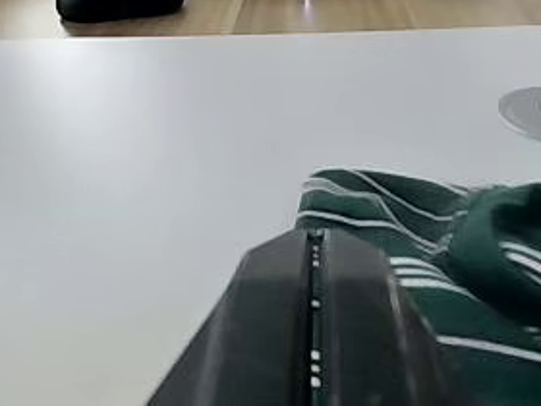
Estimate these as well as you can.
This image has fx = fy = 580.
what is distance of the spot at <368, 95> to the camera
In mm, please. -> about 292 millimeters
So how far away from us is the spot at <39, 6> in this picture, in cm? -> about 47.2 centimeters
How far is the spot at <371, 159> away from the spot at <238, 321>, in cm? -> about 18.8 centimeters
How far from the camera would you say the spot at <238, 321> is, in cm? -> about 7.0 centimeters
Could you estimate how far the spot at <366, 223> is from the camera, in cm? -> about 19.2 centimeters
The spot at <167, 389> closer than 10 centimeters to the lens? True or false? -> true
